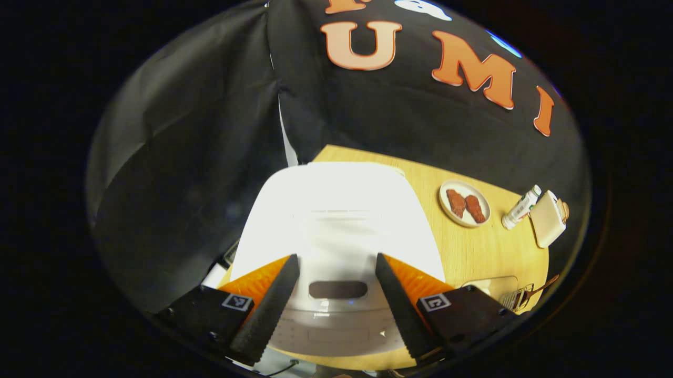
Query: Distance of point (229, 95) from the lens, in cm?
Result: 47.3 centimeters.
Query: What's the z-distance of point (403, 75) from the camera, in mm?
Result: 456 millimeters.
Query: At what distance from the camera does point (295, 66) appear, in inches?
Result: 23.5 inches.
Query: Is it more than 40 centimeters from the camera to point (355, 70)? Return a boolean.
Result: True
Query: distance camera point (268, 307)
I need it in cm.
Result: 7.0 centimeters.
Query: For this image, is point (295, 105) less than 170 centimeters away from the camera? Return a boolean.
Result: True
